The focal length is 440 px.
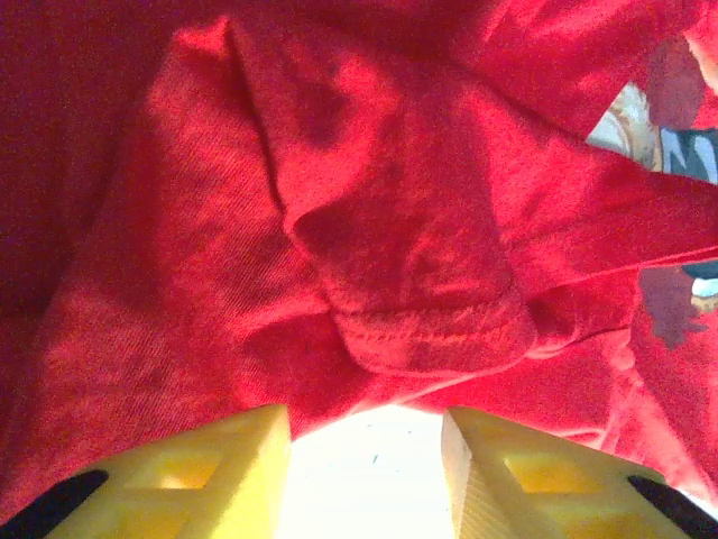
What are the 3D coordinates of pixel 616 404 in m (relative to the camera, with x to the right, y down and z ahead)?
(0.108, 0.057, 0.181)

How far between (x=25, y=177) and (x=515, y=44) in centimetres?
13.1

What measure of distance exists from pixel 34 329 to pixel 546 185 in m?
0.15

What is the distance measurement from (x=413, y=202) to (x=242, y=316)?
5.3 cm

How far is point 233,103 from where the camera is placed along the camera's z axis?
101 millimetres

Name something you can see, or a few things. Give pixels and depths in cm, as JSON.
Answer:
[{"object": "folded red sleeve hem", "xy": [432, 338], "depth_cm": 12.2}]

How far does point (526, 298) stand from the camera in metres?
0.15

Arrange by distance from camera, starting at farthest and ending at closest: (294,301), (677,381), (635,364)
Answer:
1. (677,381)
2. (635,364)
3. (294,301)

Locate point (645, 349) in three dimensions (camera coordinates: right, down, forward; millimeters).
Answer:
(134, 38, 202)

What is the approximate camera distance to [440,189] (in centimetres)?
11.5

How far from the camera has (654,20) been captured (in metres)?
0.14

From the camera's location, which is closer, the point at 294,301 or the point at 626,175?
the point at 294,301

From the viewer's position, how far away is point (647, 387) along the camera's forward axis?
0.20 metres

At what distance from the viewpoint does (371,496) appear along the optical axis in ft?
0.51

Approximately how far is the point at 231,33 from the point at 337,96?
0.03m

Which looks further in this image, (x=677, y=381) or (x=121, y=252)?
(x=677, y=381)

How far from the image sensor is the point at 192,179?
100 millimetres

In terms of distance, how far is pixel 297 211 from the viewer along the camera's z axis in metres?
0.11
